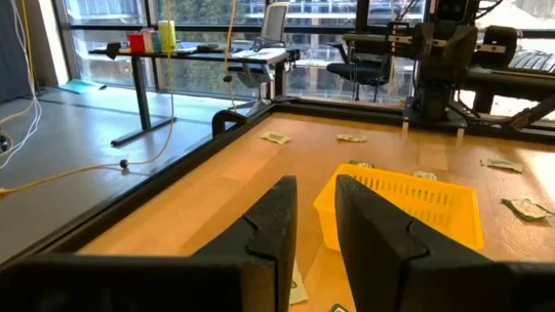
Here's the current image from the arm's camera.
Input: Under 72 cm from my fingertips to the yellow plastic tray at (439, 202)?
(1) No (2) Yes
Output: 2
